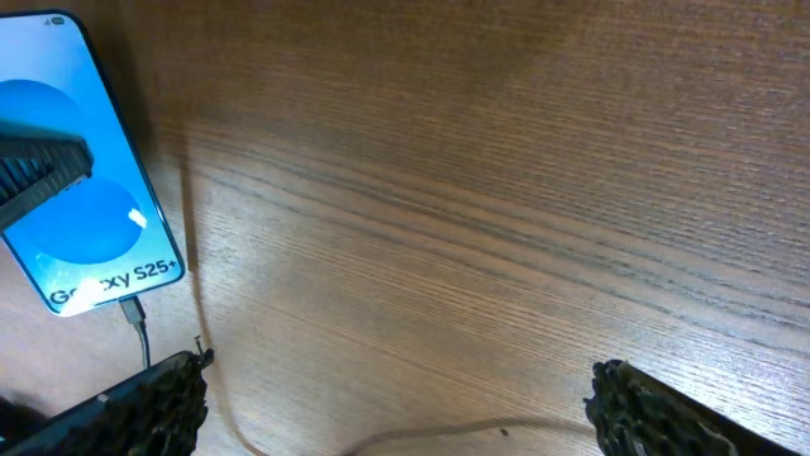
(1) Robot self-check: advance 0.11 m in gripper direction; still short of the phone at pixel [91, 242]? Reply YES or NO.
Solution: YES
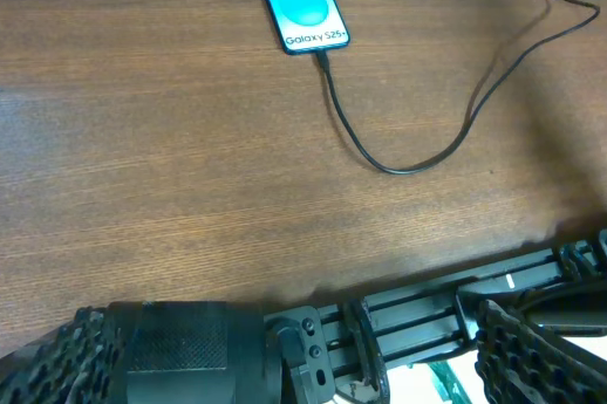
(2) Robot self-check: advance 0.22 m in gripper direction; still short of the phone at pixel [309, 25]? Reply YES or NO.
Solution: YES
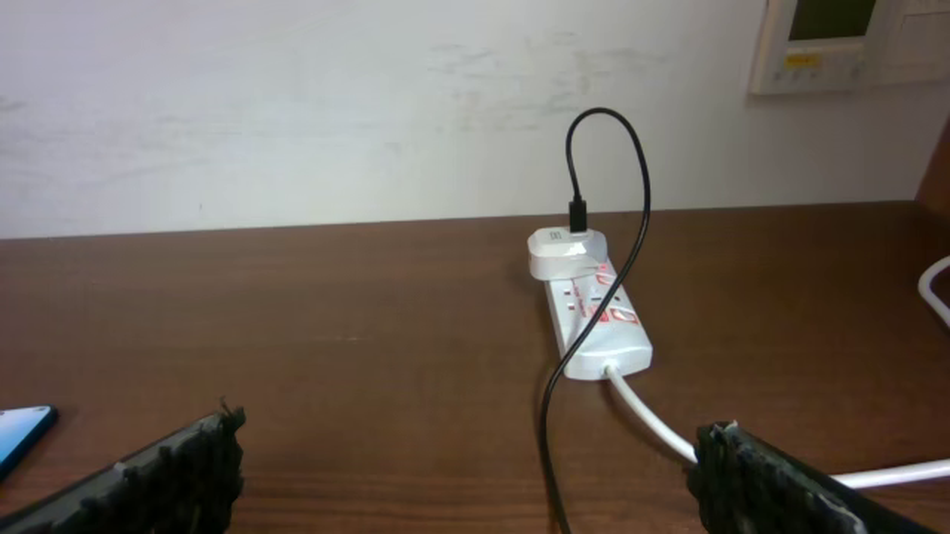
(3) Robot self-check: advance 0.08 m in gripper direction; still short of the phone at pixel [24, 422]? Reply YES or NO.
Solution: YES
